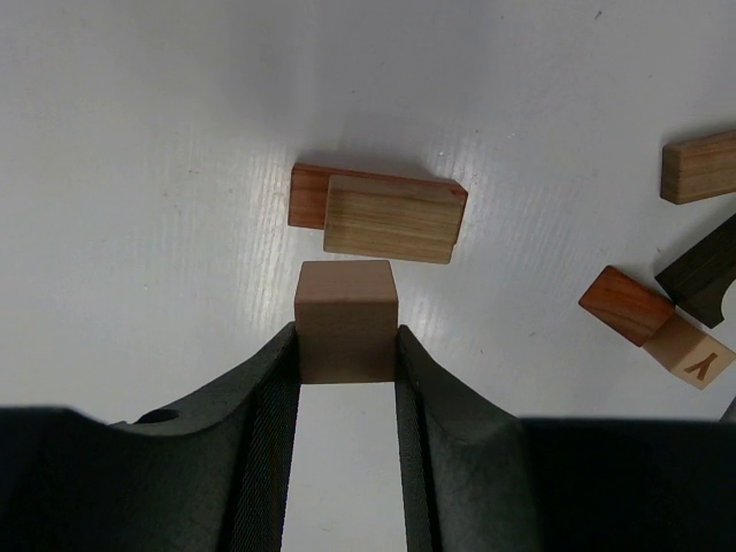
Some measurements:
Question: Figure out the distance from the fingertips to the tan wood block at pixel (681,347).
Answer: From the end effector fingertips to the tan wood block at pixel (681,347) it is 22.8 cm.

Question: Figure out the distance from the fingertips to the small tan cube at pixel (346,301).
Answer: From the end effector fingertips to the small tan cube at pixel (346,301) it is 2.3 cm.

